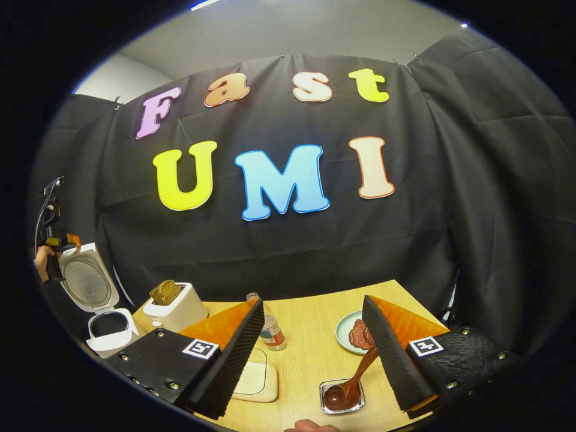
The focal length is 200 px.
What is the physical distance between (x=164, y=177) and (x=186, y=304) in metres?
0.625

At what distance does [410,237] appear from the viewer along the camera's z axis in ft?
2.389

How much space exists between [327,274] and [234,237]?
42.3 centimetres

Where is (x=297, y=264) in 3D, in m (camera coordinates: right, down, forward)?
(0.035, 0.222, 0.760)

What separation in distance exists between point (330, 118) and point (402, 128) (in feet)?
1.169

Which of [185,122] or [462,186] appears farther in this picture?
[185,122]

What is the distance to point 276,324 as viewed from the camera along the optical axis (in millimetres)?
405

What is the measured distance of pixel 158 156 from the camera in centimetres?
74.1

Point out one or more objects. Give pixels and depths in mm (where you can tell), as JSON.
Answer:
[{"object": "wooden table", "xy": [311, 360], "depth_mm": 353}, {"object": "wooden spoon", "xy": [350, 389]}, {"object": "small bottle", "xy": [270, 330], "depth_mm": 387}, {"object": "small metal holder", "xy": [337, 410]}, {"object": "flat cream box", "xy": [254, 381]}, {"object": "rice cooker", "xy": [107, 327]}]

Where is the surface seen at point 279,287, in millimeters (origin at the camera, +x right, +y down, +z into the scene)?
(-41, 341, 770)

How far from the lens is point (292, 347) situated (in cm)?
41.7

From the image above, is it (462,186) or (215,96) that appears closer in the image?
(462,186)

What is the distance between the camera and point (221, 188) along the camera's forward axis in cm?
75.4

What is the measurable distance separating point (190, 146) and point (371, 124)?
0.828 m

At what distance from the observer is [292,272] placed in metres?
0.764

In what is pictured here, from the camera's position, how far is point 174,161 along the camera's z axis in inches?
29.35

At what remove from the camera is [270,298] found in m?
0.776

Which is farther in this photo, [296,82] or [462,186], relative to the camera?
[296,82]
